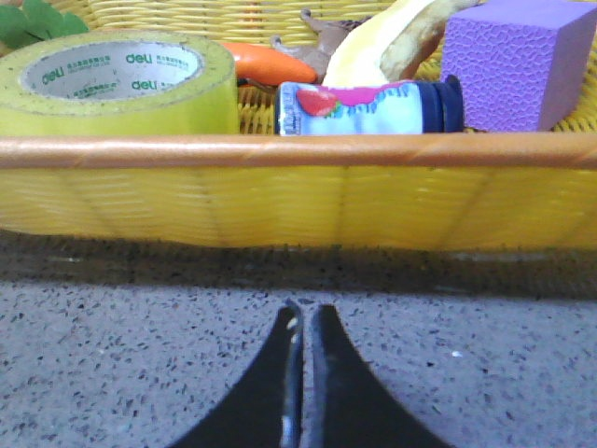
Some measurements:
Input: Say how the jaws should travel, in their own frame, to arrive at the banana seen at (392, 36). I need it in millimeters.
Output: Right: 56 mm / up: 74 mm / forward: 194 mm
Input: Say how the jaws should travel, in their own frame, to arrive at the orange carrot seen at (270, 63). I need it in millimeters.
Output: Left: 18 mm / up: 58 mm / forward: 210 mm
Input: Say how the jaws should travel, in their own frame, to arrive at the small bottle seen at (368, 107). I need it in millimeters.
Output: Right: 30 mm / up: 45 mm / forward: 102 mm
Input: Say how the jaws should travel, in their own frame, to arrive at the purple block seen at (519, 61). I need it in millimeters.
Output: Right: 113 mm / up: 61 mm / forward: 149 mm
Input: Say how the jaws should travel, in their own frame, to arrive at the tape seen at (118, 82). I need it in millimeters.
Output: Left: 102 mm / up: 49 mm / forward: 173 mm
